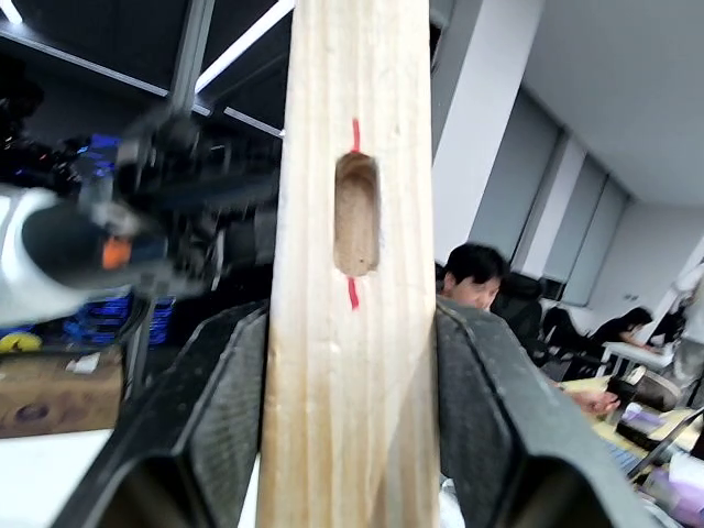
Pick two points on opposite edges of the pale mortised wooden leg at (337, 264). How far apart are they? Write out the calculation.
Physical size ≈ 4.0 cm
Edge pixels: (274, 264), (432, 264)
Apparent size = 432 - 274 = 158 px
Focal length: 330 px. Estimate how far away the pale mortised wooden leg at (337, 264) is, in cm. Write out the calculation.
Distance from the camera = focal length · physical size / apparent size = 330 · 4.0 / 158 = 8.4 cm
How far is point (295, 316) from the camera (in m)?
0.08
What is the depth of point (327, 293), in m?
0.08
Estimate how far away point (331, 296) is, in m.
0.08
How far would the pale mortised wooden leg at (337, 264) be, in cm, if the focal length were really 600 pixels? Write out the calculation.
Distance from the camera = focal length · physical size / apparent size = 600 · 4.0 / 158 = 15.2 cm
